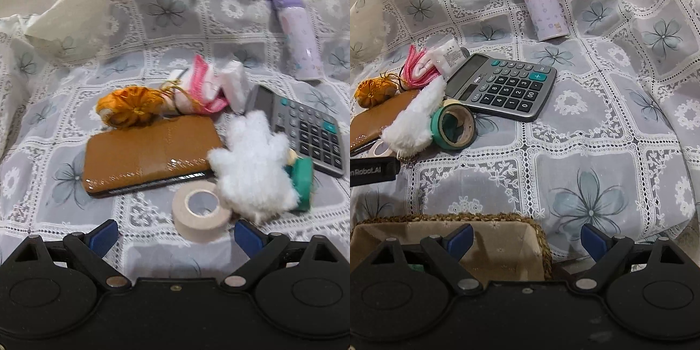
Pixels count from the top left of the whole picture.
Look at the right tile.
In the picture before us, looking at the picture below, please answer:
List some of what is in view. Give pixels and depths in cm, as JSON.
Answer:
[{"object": "grey calculator", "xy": [504, 86], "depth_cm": 24.6}, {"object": "green tape roll", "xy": [453, 126], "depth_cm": 21.1}, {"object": "lilac bottle", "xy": [547, 19], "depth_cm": 28.8}, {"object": "pink tasselled soft toy", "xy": [419, 70], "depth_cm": 24.7}, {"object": "orange fabric pumpkin charm", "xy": [375, 89], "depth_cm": 22.4}, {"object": "brown wallet", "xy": [378, 121], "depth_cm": 23.3}]

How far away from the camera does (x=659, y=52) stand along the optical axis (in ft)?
0.680

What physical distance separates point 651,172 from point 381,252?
23.1 centimetres

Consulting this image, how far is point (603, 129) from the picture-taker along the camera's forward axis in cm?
20.6

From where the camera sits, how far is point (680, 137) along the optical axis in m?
0.190

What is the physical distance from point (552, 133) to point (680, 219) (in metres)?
0.174

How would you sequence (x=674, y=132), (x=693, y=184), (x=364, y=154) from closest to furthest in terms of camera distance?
(x=693, y=184)
(x=674, y=132)
(x=364, y=154)

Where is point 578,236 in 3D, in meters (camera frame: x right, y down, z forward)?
(0.051, 0.058, 0.180)

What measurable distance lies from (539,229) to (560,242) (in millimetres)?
30

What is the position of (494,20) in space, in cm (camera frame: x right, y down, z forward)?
(-6.5, -32.3, 32.8)

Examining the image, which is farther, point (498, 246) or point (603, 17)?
point (603, 17)

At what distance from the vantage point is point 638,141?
0.192m

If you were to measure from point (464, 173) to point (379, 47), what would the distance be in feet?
1.586

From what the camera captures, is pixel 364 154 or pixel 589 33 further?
pixel 589 33

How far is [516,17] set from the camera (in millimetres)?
325

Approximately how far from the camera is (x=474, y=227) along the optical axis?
17.8cm

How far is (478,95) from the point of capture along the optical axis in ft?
0.788

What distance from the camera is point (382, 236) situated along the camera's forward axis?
185mm
